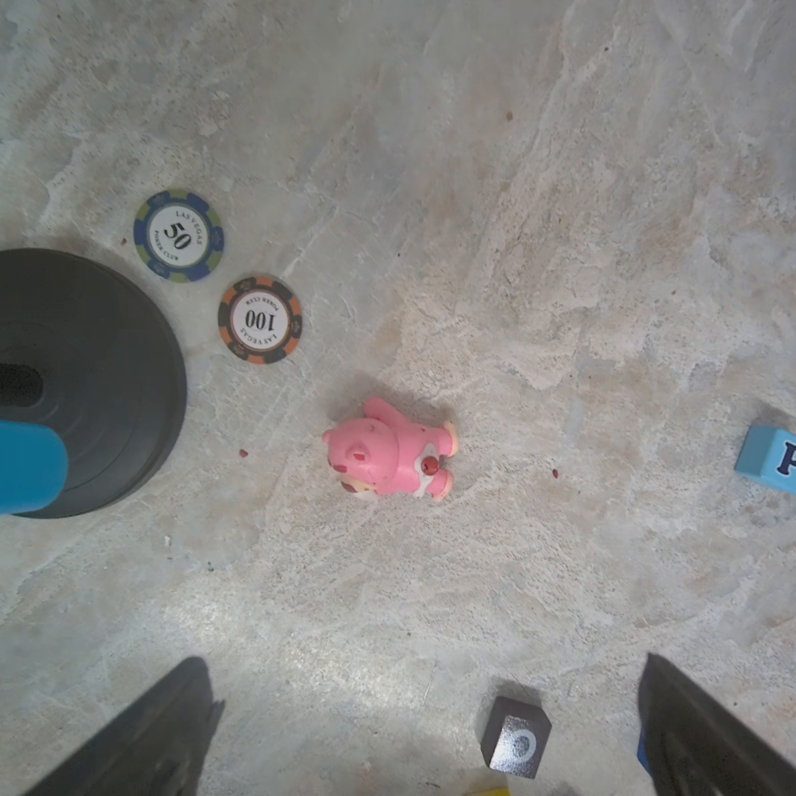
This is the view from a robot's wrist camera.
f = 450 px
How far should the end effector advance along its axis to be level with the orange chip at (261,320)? 0.150 meters
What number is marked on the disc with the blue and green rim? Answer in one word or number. 50
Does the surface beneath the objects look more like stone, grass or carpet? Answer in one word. Stone
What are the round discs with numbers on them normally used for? Betting in poker games
